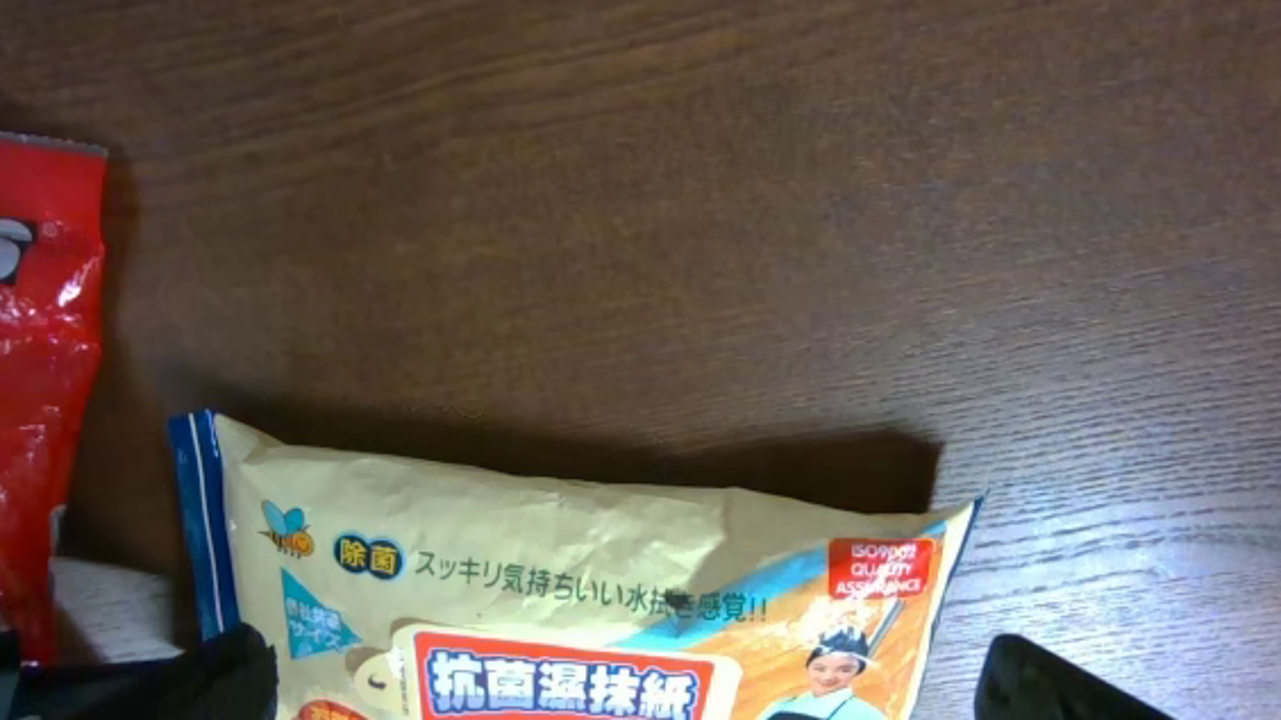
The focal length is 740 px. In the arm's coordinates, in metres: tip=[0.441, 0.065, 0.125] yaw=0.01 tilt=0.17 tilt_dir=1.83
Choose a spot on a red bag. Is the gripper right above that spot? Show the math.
Red bag: pixel (1, 189)
Spot straight below the gripper: (643, 403)
Offset right in the picture ≈ -0.179 m
Offset up in the picture ≈ 0.062 m
Picture right, in the arm's axes = (cos(yaw), sin(yaw)) = (cos(0.01), sin(0.01)) = (1.000, 0.010)
Picture up, in the arm's axes = (-sin(yaw), cos(yaw)) = (-0.010, 1.000)
Move = offset right × picture right + offset up × picture up = -0.179 × (1.000, 0.010) + 0.062 × (-0.010, 1.000) = (-0.180, 0.060) m
Goal = tip + move = (0.441, 0.065) + (-0.180, 0.060) = (0.261, 0.125) m
Length of the move = √((-0.180)² + 0.060²) = 0.190 m
Lined up (within 0.02 m)? 0.190 ≥ 0.02, so no
